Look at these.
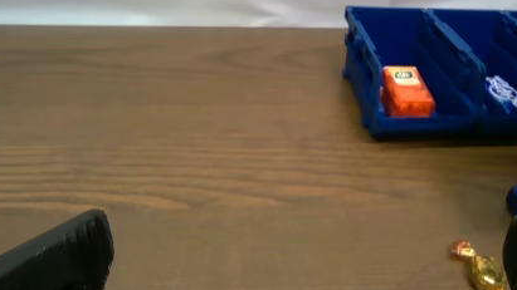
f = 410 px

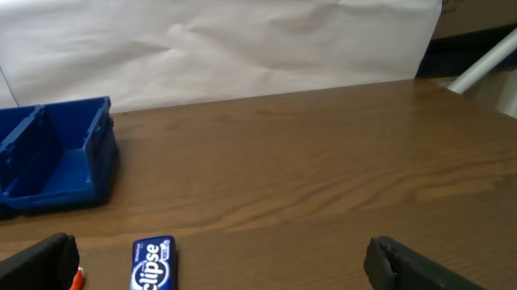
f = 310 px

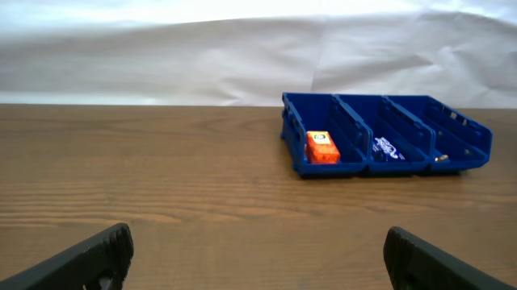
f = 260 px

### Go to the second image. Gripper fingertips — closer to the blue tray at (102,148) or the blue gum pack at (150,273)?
blue gum pack

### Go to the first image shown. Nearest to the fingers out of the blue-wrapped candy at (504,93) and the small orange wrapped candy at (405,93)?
small orange wrapped candy

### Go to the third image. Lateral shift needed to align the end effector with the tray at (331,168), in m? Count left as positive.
-0.099

